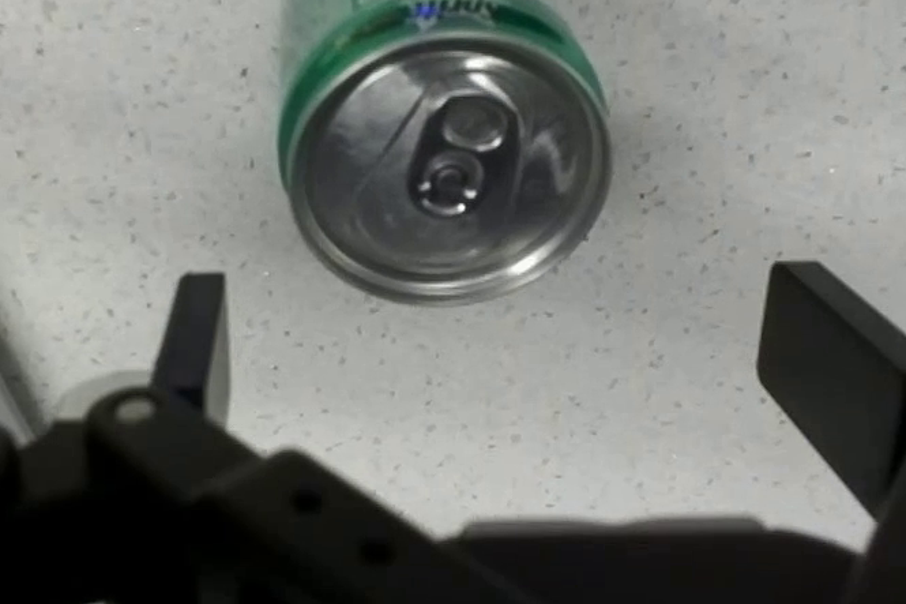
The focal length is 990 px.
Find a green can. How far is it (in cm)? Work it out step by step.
Position in the image: (442, 153)
Endpoints: (284, 74), (596, 74)
Size in the image = 596 − 284 = 312 px
Physical size ≈ 5.0 cm
Distance = focal length × physical size / size in the image = 990 × 5.0 / 312 = 15.9 cm
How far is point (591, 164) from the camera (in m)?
0.163
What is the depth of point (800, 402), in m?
0.148
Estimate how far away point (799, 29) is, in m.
0.264
